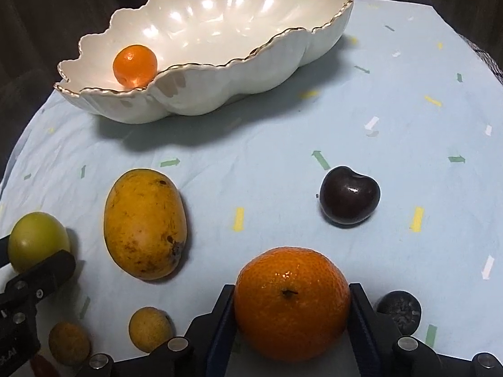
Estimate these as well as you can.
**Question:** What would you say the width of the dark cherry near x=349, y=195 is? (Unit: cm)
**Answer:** Around 3 cm across.

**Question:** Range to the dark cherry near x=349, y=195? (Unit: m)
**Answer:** Looks like 0.13 m.

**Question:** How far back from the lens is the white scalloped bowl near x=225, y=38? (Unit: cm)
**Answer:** Roughly 25 cm from the viewpoint.

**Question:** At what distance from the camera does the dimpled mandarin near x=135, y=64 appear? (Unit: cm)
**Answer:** Roughly 19 cm from the viewpoint.

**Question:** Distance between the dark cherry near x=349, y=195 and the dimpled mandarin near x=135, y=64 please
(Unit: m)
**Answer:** Around 0.21 m, point to point.

